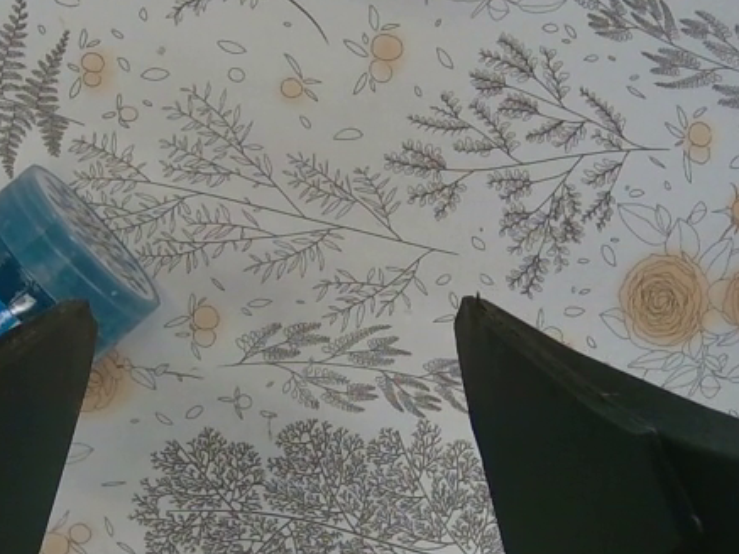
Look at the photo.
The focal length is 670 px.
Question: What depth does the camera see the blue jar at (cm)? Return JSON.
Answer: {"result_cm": 19.5}

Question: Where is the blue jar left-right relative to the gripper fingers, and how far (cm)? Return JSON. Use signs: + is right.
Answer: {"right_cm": -7.2}

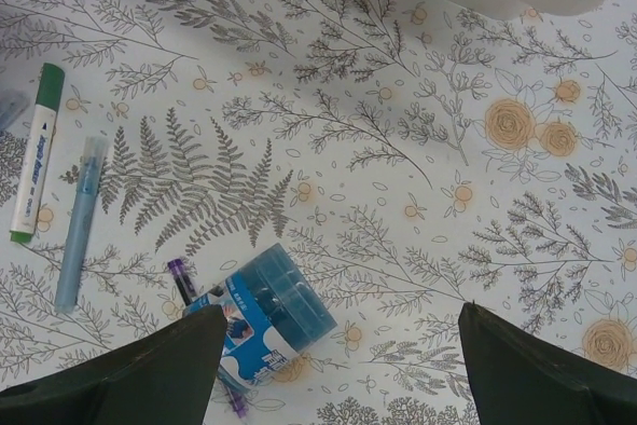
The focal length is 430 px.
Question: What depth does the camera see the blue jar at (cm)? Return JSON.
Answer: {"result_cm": 23.3}

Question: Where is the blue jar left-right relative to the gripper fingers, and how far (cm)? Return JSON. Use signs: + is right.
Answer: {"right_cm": -3.8}

